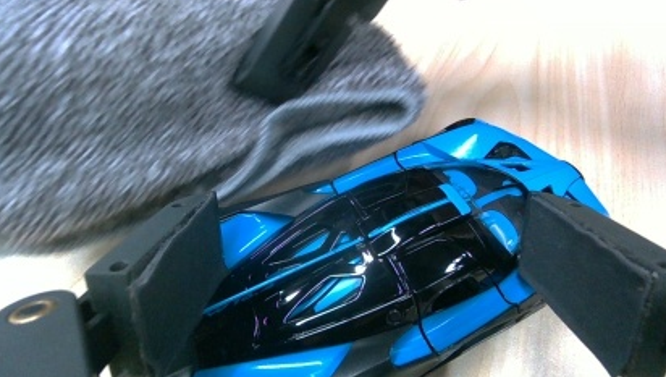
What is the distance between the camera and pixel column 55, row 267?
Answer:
I'd say 12.4 cm.
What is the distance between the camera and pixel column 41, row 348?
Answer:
I'd say 4.9 cm.
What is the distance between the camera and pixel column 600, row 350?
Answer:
I'd say 6.5 cm.
